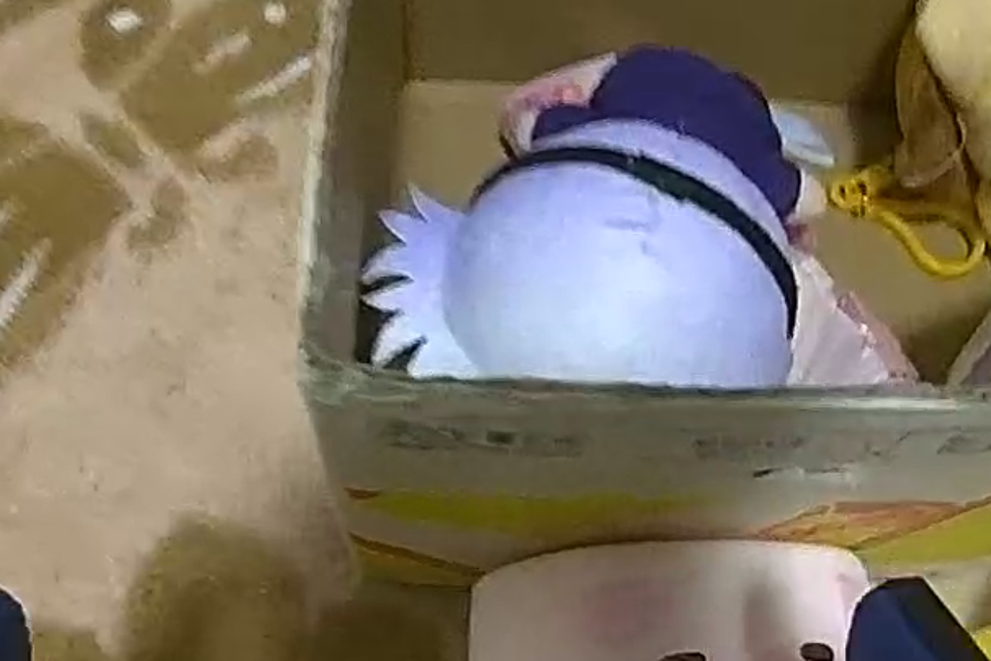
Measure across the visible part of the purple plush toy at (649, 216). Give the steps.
Physical size: about 7.3 cm
Edges: (409, 207), (783, 221)
Size in the image = sqrt((783 - 409)^2 + (221 - 207)^2) = 374 px
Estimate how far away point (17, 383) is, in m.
0.234
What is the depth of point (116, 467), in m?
0.225
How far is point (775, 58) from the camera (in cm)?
26.6
